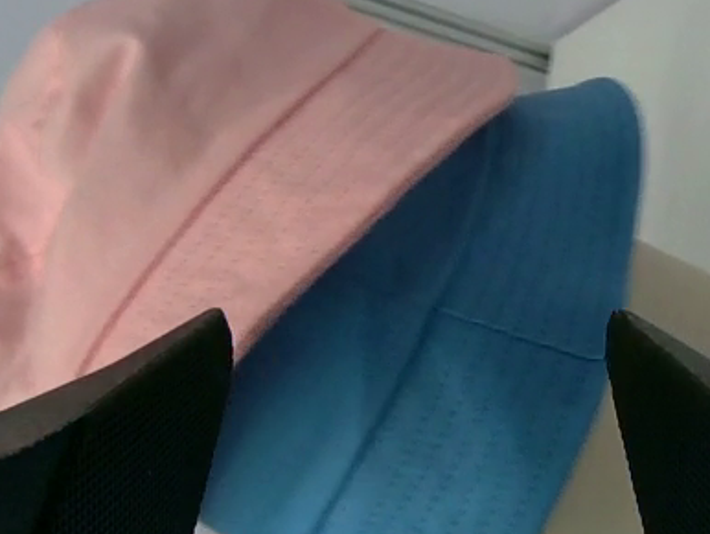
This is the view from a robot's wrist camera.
**Question:** how much further forward from the fingertips to the pink hat at (208,127)
(in cm)
**Answer:** about 6.8 cm

**Question:** does the tool need to go right to center on the pink hat at (208,127)
Return a boolean.
**Answer:** false

**Question:** I need to line up with the blue hat at (412,407). How far sideways (cm)?
**Answer:** left: 0.3 cm

**Question:** Estimate the camera's range to the blue hat at (412,407). (in cm)
**Answer:** about 19.3 cm

